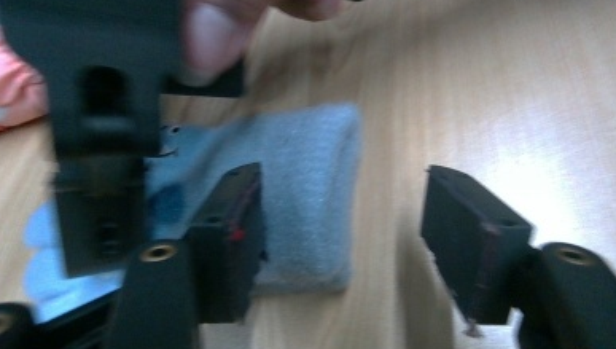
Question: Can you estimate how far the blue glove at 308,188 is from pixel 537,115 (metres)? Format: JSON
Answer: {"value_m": 0.096}

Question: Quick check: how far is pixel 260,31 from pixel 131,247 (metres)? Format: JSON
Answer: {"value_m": 0.147}

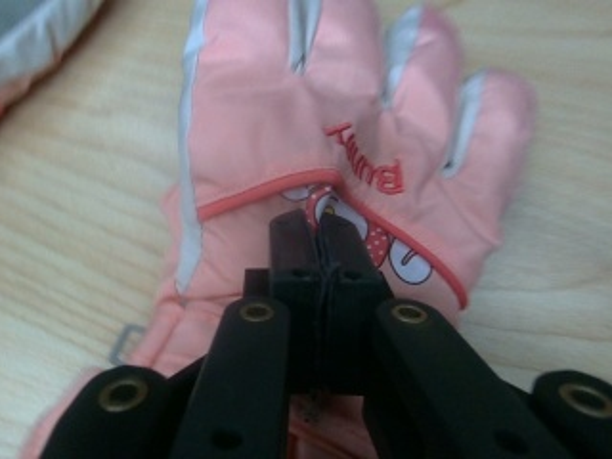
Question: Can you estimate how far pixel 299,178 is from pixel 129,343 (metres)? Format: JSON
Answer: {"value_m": 0.081}

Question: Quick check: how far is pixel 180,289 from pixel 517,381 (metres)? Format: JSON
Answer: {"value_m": 0.100}

